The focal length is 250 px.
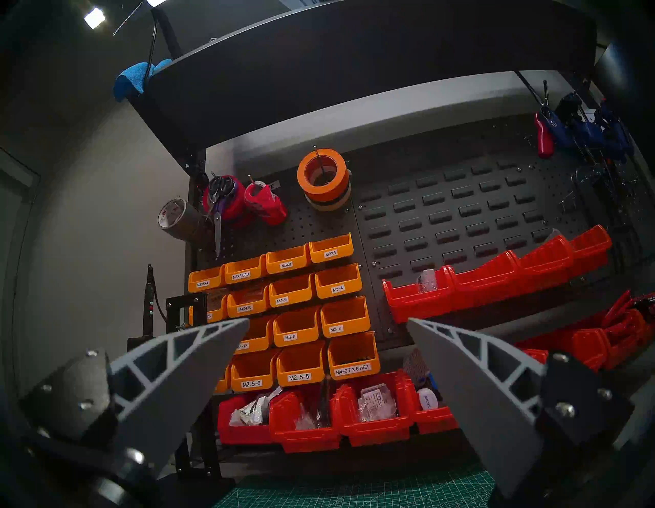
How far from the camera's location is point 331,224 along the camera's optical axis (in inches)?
24.52

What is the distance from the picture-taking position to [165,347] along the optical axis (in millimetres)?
74

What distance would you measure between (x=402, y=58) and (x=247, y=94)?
43.4 centimetres

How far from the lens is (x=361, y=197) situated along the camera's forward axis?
0.630 metres

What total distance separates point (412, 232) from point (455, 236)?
9.6cm

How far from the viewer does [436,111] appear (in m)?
0.786

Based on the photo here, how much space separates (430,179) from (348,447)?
0.650m

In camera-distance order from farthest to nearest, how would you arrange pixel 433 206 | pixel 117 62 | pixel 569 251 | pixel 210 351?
pixel 117 62
pixel 433 206
pixel 569 251
pixel 210 351

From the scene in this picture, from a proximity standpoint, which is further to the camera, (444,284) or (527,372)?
(444,284)

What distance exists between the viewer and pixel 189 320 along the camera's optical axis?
1.632 ft

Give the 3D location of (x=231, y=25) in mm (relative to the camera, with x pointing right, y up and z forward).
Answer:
(-543, 1311, 1173)

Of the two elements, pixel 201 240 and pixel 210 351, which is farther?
pixel 201 240

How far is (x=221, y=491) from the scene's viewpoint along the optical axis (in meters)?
0.334

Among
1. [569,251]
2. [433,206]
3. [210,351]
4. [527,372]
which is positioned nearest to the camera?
[527,372]

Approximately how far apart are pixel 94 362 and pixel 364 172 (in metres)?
0.667

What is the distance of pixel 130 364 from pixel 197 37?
6.094ft

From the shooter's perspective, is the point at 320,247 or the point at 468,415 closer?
the point at 468,415

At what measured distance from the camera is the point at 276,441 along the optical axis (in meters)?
0.330

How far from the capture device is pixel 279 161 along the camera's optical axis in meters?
0.860

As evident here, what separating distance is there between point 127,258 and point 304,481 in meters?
0.983

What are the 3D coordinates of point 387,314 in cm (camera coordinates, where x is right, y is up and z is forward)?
(13.2, -12.7, 53.3)

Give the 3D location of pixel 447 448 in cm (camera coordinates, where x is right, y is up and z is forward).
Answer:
(21.9, -35.0, 39.2)

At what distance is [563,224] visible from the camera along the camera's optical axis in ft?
1.650
